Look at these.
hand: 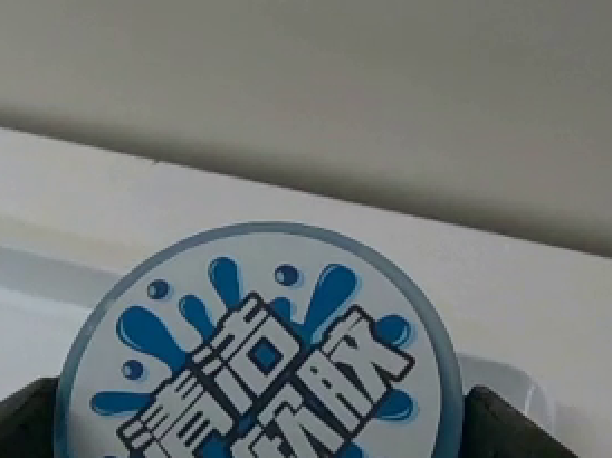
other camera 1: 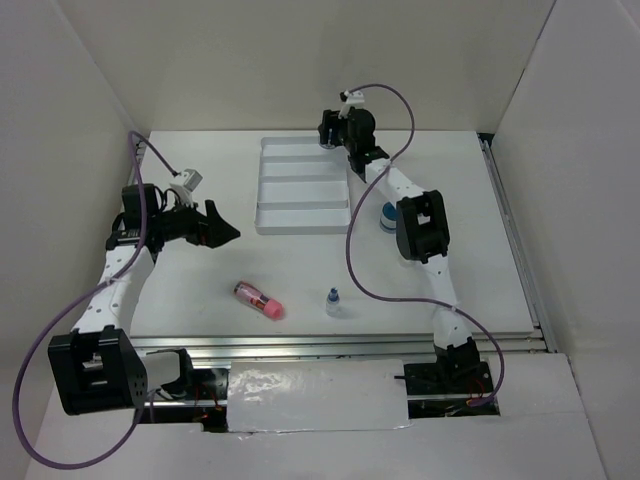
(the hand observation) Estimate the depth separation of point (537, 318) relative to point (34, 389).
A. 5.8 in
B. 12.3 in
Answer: A
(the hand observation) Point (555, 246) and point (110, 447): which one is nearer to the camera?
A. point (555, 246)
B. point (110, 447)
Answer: B
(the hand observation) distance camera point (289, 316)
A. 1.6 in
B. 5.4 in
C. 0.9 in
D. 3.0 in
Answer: B
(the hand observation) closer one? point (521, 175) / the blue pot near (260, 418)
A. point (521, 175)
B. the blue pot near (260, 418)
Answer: B
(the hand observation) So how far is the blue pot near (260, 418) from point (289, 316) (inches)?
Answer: 0.7 in
